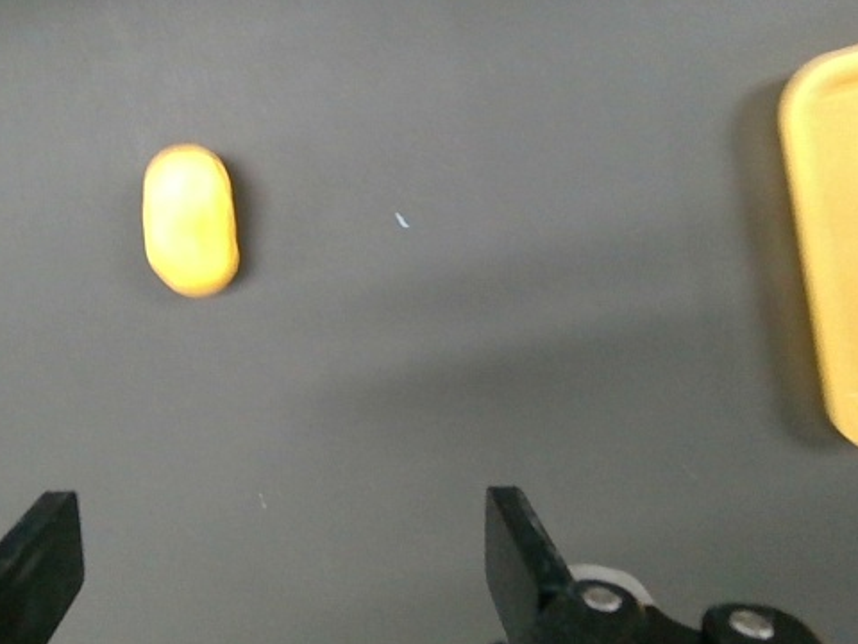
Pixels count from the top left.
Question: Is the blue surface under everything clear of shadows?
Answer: The surface is actually grey, and there are shadows on it.

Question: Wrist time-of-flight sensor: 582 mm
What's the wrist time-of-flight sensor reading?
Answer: 582 mm

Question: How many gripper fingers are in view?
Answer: Two black gripper fingers are visible along the bottom edge.

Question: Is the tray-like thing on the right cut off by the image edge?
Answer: Yes, it runs out of frame on the right side.

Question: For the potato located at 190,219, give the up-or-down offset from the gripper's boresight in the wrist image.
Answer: Seen from the wrist camera, the potato located at 190,219 sits off the gripper axis vertically, at 7.2 centimetres up.

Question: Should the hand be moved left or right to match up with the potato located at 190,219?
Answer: To reach the potato located at 190,219, the hand has to go left.

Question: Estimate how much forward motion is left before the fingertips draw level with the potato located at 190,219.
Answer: Along where the gripper points, the separation between its tips and the potato located at 190,219 is 26.0 centimetres.

